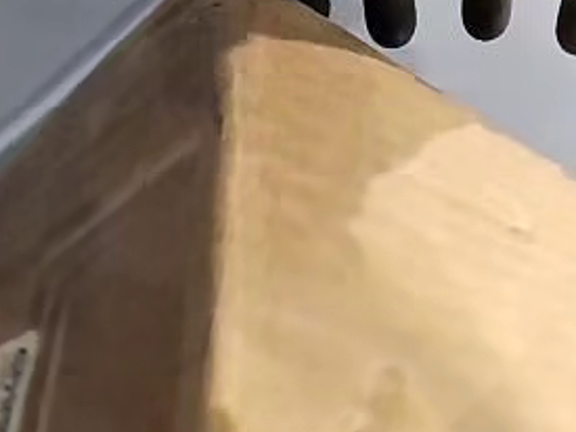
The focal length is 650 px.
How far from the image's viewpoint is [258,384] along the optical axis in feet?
0.286

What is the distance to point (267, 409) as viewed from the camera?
8.6 cm

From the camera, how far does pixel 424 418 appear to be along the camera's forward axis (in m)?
0.091

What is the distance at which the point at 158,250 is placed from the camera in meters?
0.104

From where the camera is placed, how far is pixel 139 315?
102 mm

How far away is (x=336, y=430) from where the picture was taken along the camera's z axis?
0.087 metres
